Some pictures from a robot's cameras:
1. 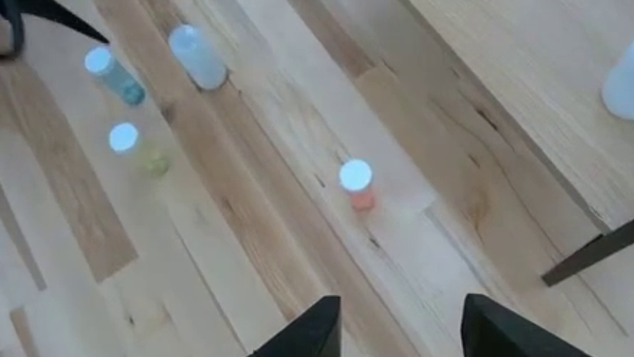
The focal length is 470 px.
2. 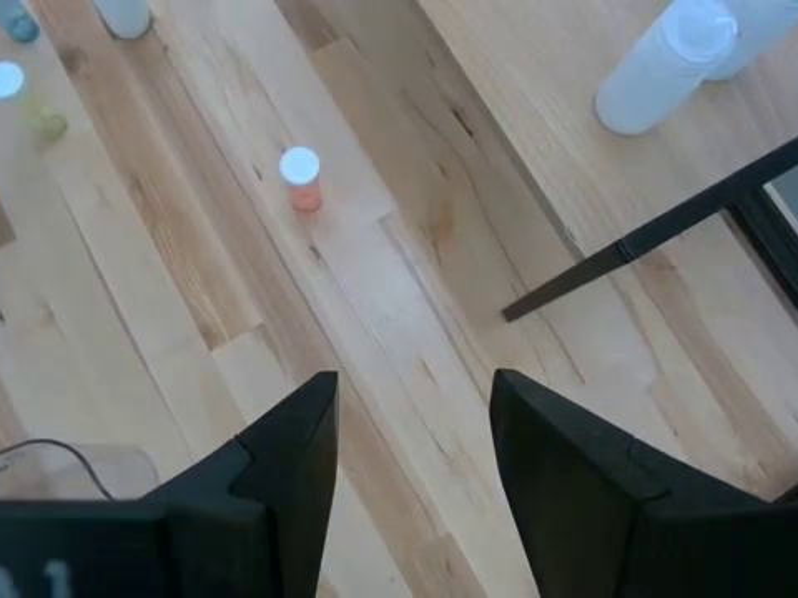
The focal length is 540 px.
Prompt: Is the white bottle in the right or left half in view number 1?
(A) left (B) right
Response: A

